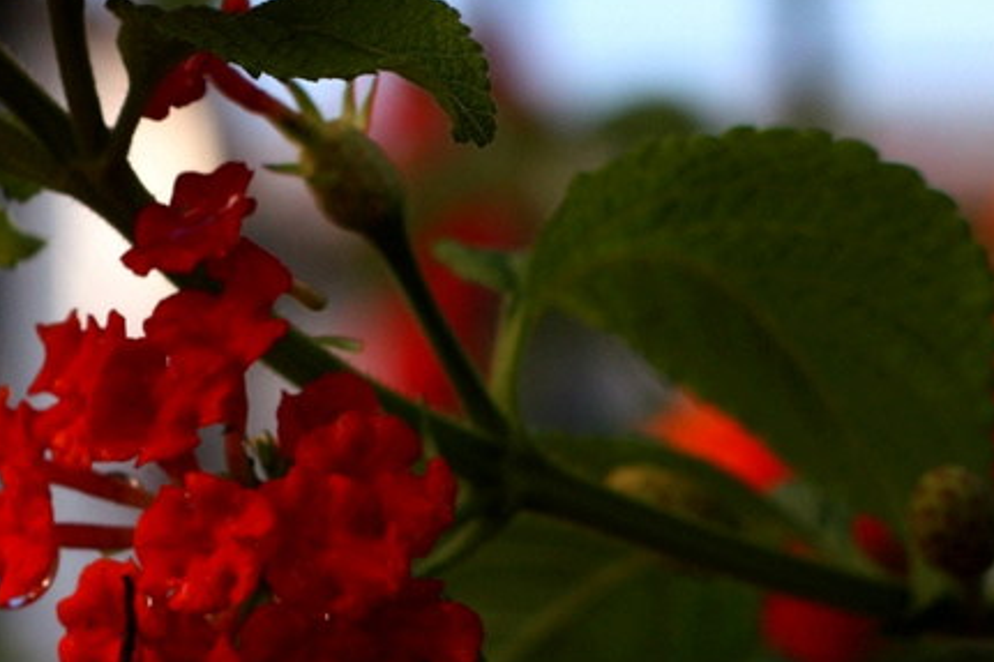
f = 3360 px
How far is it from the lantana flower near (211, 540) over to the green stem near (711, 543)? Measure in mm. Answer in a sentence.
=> The segment joining the lantana flower near (211, 540) and the green stem near (711, 543) has a length of 39 millimetres.
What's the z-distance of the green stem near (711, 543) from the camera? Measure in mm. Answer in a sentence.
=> In this image, the depth of the green stem near (711, 543) is roughly 199 millimetres.
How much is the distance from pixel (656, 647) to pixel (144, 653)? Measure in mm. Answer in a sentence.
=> The real-world distance between pixel (656, 647) and pixel (144, 653) is approximately 62 millimetres.
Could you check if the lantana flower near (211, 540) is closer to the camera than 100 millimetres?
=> No
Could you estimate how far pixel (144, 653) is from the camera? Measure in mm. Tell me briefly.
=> The camera is separated from pixel (144, 653) by 174 millimetres.
